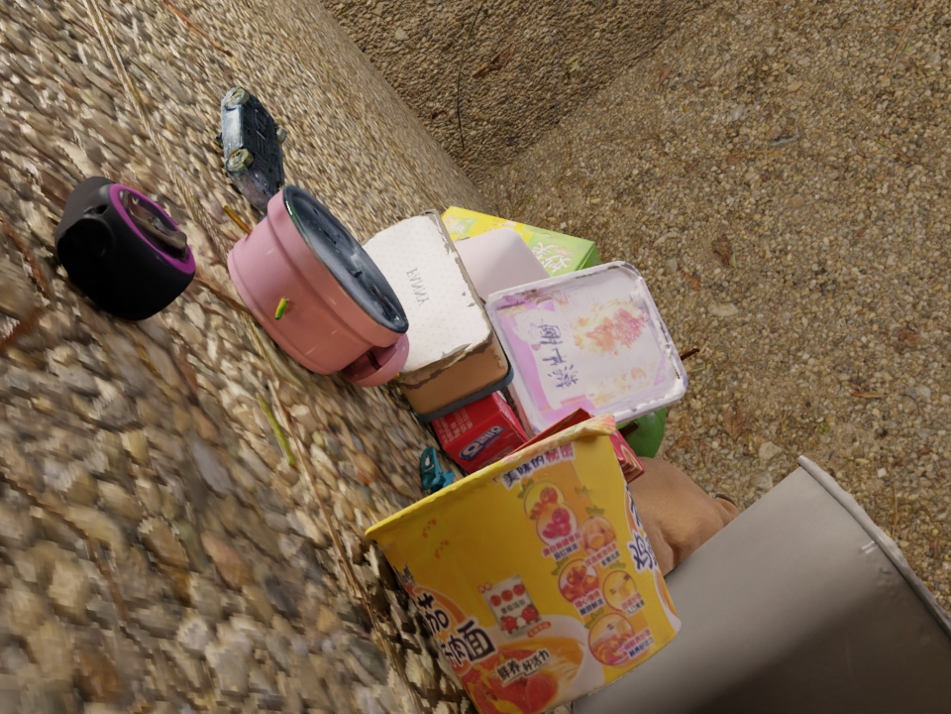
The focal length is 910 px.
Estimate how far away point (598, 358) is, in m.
0.760
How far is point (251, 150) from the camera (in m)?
0.685
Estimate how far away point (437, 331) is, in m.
0.683
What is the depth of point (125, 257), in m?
0.373
